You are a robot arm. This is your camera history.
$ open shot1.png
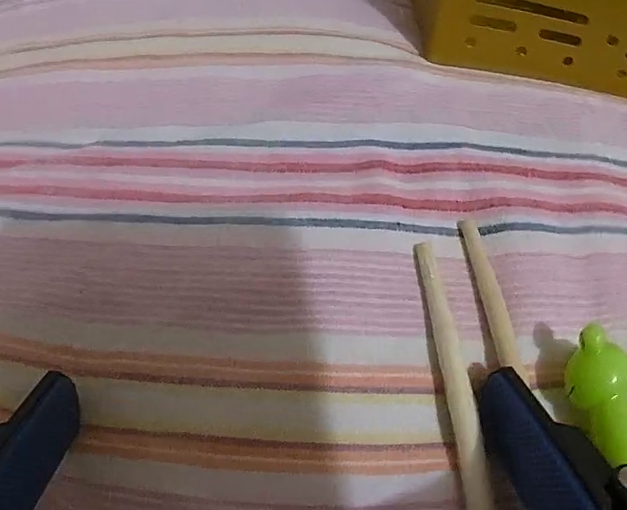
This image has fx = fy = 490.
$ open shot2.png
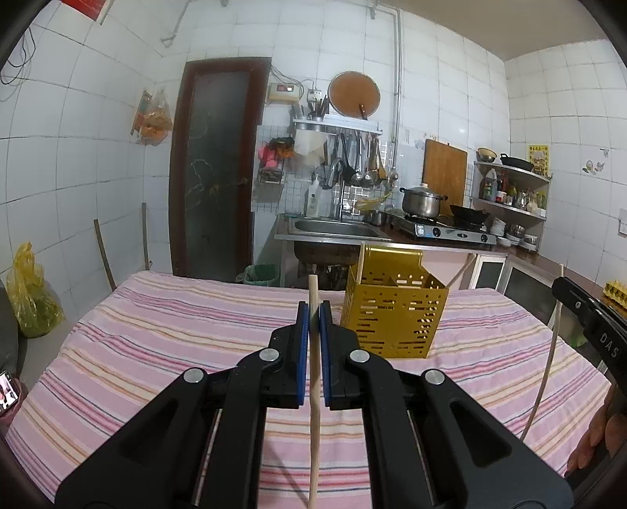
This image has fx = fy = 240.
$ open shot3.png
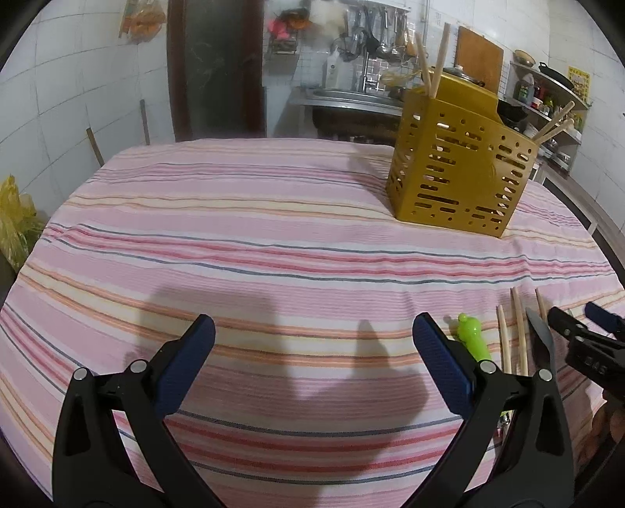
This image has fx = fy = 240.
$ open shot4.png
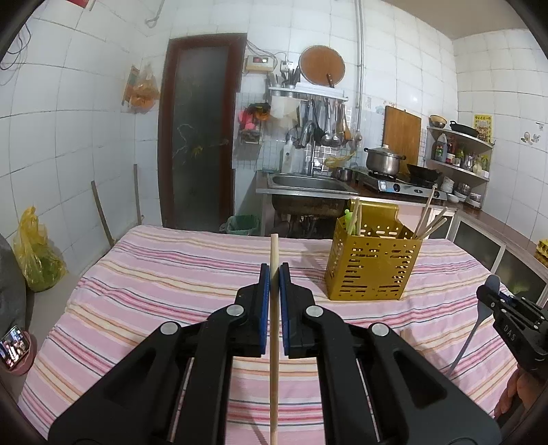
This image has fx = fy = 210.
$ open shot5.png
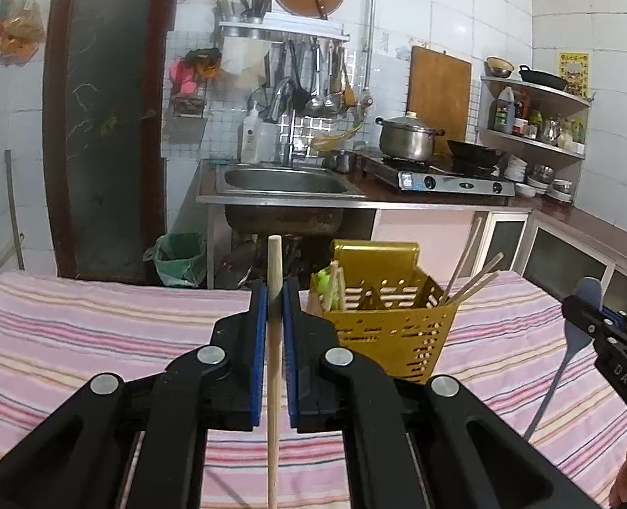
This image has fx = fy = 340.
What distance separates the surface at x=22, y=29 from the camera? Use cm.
82.9cm
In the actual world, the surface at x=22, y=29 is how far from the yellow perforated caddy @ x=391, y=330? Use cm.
176.1cm
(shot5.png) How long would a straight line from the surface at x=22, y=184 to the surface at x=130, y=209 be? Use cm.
63.7cm
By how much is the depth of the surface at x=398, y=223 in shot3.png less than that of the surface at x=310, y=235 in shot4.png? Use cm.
130.4cm
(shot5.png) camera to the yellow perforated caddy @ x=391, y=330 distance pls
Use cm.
33.5cm
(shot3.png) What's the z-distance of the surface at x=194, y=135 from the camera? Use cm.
138.2cm
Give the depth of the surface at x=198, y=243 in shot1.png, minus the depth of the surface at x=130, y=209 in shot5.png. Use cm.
-136.6cm
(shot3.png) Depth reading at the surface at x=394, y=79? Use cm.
112.0cm
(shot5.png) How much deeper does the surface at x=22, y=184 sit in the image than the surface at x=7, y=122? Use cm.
16.3cm
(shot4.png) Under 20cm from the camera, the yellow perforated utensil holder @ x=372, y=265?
no
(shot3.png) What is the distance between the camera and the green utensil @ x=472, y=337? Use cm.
12.9cm
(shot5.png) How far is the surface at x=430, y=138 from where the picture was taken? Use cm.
130.1cm
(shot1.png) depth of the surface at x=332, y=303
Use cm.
12.3cm
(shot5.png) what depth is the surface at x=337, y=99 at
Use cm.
145.3cm
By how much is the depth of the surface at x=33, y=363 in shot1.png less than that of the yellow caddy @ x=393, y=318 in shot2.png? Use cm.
22.5cm
